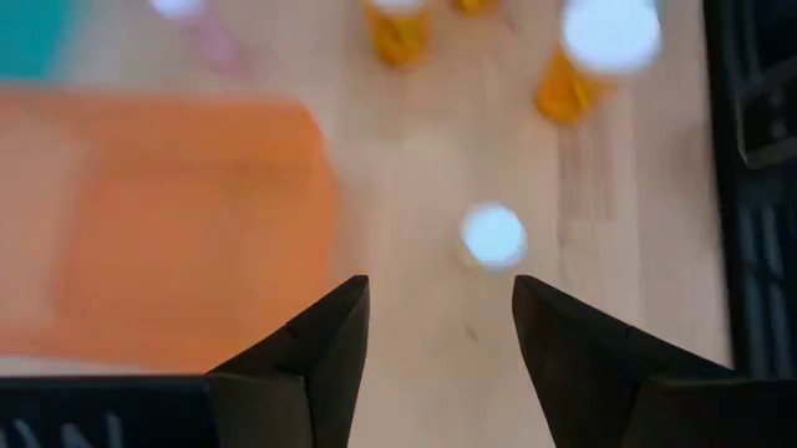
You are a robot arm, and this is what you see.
Which side of the bottle at (396, 36) is the inner side, facing the white cap at (610, 26), in the image, left or right? right
Which direction should a lid resting on the white cap at (610, 26) be shifted in the image to cover the bottle at (396, 36) instead, left or right? left
